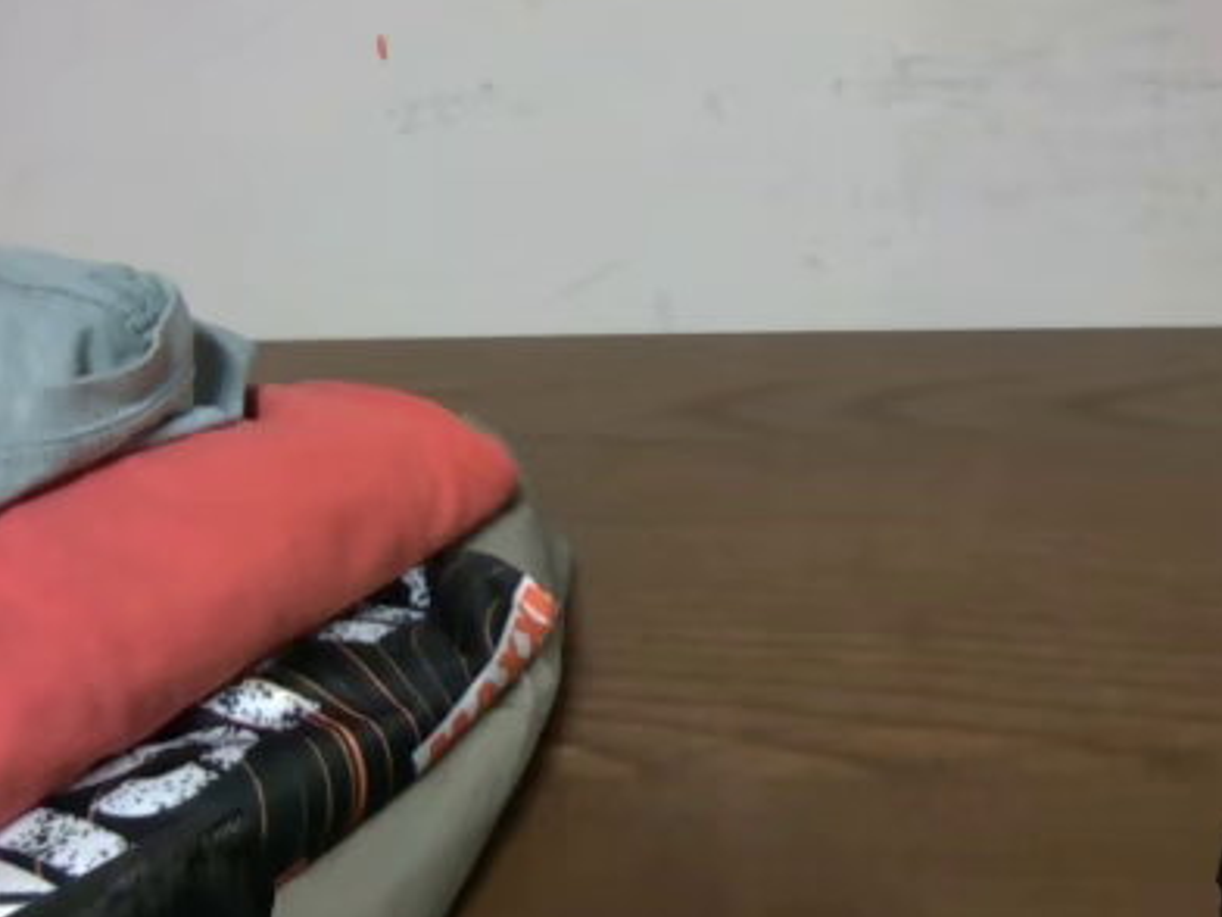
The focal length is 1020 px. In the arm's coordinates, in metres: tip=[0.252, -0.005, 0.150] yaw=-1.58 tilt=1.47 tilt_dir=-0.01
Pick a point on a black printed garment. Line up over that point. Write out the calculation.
Black printed garment: pixel (328, 728)
Where the gripper would land: below the image
Gap right in the image ≈ -0.108 m
Gap up in the image ≈ 0.126 m
Image right, in the arm's axes = (cos(yaw), sin(yaw)) = (cos(-1.58), sin(-1.58)) = (-0.009, -1.000)
Image up, in the arm's axes = (-sin(yaw), cos(yaw)) = (1.000, -0.009)
Move = gap right * image right + gap up * image up = -0.108 * (-0.009, -1.000) + 0.126 * (1.000, -0.009) = (0.127, 0.107) m
Goal = tip + move = (0.252, -0.005) + (0.127, 0.107) = (0.379, 0.102) m
Length of the move = sqrt(0.127^2 + 0.107^2) = 0.166 m
Lined up before the move (within 0.02 m)? 0.166 >= 0.02, so no
